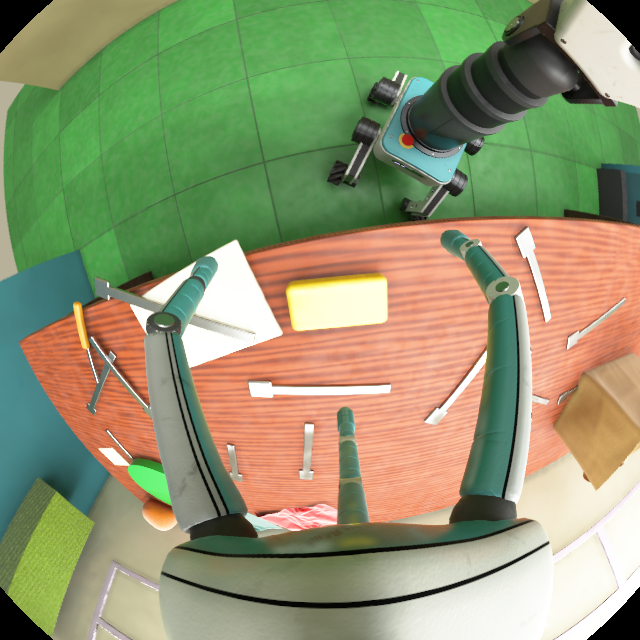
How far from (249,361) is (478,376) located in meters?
0.386

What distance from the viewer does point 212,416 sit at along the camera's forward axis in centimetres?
42.1

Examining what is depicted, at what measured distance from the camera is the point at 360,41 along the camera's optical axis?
1.984 feet

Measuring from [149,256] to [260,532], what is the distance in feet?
4.441

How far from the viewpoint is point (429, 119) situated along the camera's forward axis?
388 millimetres

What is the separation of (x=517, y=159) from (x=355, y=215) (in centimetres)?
93.4

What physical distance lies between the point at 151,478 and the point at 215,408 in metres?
0.454

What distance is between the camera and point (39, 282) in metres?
0.712

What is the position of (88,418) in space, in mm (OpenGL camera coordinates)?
(-696, -296, -483)

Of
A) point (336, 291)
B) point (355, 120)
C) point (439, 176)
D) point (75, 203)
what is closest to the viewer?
point (336, 291)

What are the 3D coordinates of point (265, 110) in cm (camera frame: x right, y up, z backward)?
(-22.9, 88.0, -77.9)

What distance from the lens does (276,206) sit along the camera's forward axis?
0.966 metres

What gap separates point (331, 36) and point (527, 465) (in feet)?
6.199

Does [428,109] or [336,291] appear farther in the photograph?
[428,109]

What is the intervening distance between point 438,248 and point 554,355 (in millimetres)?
382

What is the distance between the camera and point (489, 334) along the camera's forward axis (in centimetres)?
6.7

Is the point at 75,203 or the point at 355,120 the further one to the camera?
the point at 75,203

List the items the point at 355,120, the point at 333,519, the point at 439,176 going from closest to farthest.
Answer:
the point at 439,176, the point at 333,519, the point at 355,120

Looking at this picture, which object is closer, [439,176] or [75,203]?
[439,176]

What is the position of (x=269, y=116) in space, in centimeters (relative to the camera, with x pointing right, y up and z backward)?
(-21.1, 85.0, -79.3)

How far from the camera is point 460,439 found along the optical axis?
0.448 metres

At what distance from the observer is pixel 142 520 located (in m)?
0.699

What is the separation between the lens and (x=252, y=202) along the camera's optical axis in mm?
957
